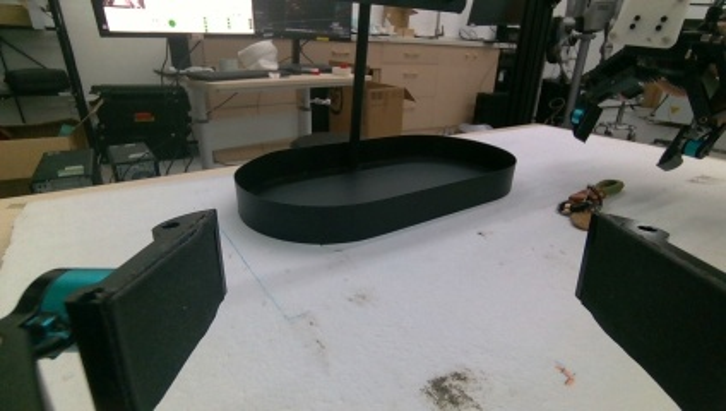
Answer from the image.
Taking depth into account, the spot at pixel (x=418, y=305) and the spot at pixel (x=307, y=353) are 3 in apart.
The straight-line distance between the spot at pixel (x=588, y=120) and the spot at pixel (x=11, y=233) is 22 in.
The direct distance between the spot at pixel (x=420, y=221) and the spot at pixel (x=220, y=88) works out to 49 in.
Comparing the spot at pixel (x=420, y=221) with the spot at pixel (x=220, y=88), the object at greater depth is the spot at pixel (x=220, y=88).
The depth of the spot at pixel (x=418, y=305) is 8 in.
The photo places the spot at pixel (x=11, y=233) at a depth of 11 in.
